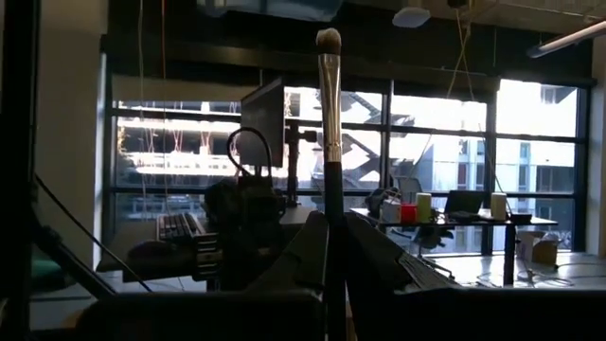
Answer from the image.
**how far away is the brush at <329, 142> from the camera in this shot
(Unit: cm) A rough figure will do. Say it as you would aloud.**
eleven centimetres

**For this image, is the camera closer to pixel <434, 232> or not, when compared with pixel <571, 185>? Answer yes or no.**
yes

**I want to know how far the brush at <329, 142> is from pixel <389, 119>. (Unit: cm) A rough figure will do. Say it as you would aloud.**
three hundred seventy-eight centimetres

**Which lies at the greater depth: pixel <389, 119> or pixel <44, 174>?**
pixel <389, 119>

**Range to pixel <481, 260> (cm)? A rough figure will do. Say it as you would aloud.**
three hundred sixty-nine centimetres

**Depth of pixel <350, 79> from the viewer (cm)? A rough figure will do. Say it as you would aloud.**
three hundred sixty-one centimetres

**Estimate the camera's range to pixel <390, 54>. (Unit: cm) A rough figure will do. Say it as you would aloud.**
three hundred sixty-four centimetres

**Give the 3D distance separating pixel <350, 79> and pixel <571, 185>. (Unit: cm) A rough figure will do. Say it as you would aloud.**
three hundred fifty-six centimetres

